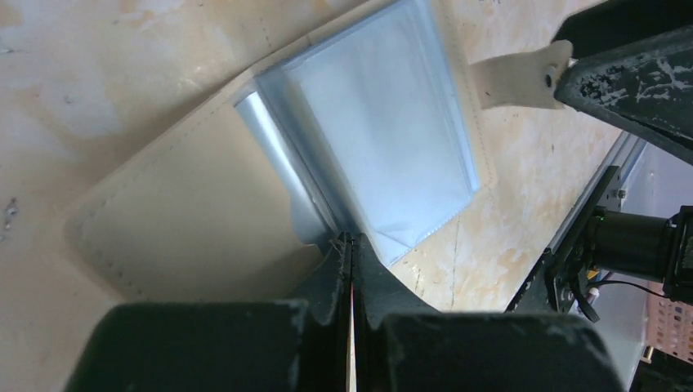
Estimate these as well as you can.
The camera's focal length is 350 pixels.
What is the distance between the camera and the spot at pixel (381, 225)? about 14.8 centimeters
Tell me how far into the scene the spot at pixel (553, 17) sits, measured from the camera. about 26.6 centimeters
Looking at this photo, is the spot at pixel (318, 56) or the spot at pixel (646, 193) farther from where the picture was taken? the spot at pixel (646, 193)
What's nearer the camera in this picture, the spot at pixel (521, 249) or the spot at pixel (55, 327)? the spot at pixel (55, 327)
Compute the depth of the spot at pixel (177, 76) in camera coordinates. about 10.4 centimeters
